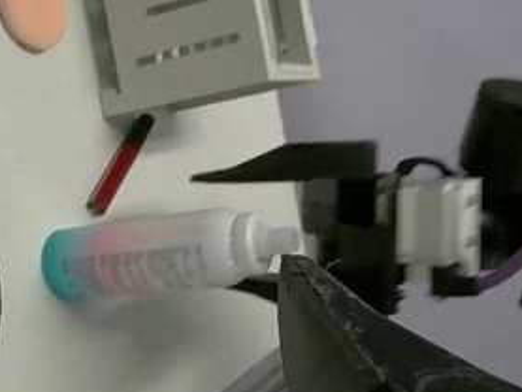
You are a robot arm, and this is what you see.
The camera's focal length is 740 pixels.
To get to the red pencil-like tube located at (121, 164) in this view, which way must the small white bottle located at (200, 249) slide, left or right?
left
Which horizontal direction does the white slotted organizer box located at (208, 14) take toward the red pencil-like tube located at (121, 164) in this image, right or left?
left
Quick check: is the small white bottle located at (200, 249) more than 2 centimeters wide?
yes
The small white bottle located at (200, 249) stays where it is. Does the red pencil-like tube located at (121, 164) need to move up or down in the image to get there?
down
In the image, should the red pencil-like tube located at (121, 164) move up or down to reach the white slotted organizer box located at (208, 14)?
up
